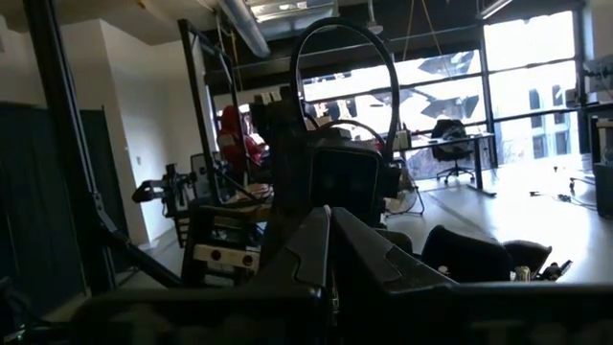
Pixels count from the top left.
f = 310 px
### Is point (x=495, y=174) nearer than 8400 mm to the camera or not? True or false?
True

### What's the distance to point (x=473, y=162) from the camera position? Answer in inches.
171.0 in

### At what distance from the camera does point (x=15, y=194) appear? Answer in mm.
2237 mm

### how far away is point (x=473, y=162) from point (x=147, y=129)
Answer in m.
4.319 m

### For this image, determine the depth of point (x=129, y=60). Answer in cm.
364.5 cm

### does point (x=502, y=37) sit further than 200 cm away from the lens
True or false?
True

